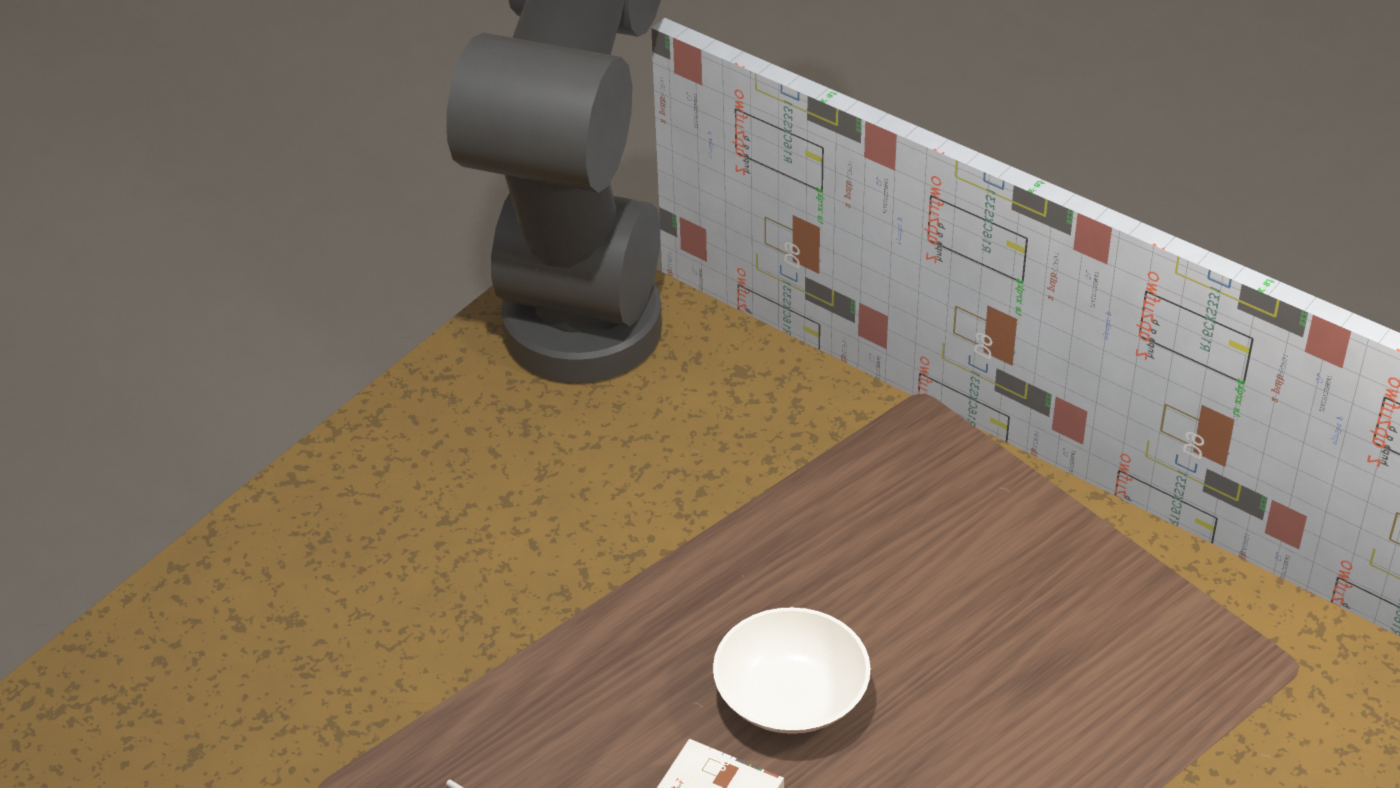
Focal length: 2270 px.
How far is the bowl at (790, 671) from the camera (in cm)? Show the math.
Real span ~ 11.5 cm
Edges: (714, 671), (869, 671)
Span in the image = 869 - 714 = 155 px
Distance from the camera = focal length * real span / span in the image = 2270 * 11.5 / 155 = 168.4 cm
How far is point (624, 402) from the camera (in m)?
1.925
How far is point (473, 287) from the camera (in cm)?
326.3
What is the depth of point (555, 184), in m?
1.768
